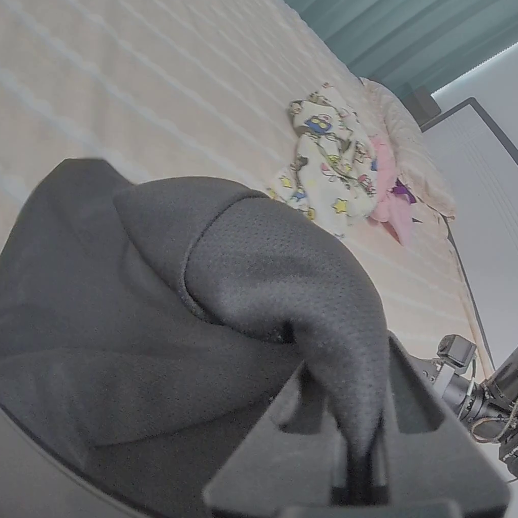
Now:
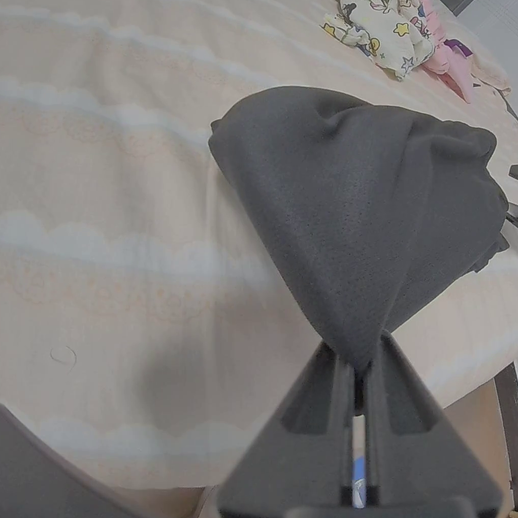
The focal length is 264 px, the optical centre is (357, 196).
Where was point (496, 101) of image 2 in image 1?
[438, 229]
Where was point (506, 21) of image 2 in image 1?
[466, 149]
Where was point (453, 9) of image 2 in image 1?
[422, 124]
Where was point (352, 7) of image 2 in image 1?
[304, 162]
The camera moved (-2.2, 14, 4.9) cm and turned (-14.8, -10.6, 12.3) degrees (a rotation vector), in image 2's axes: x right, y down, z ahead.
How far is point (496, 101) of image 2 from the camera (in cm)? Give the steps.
Match in image 1: (438, 229)
Lens distortion: too large to triangulate
Depth by eye ≈ 87.5 cm
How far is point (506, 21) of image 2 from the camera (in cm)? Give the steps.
Match in image 1: (466, 149)
Lens distortion: too large to triangulate
Depth by eye ≈ 97.0 cm
